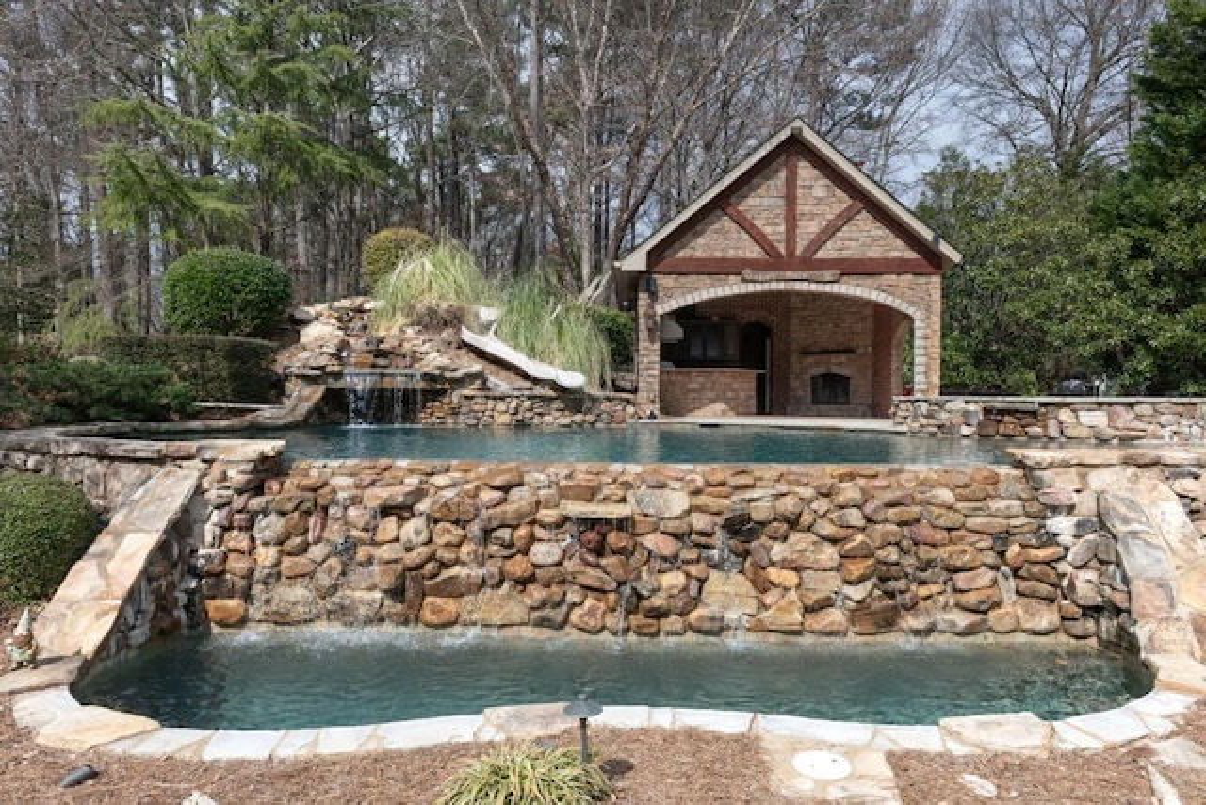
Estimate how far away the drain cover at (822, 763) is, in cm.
281.8
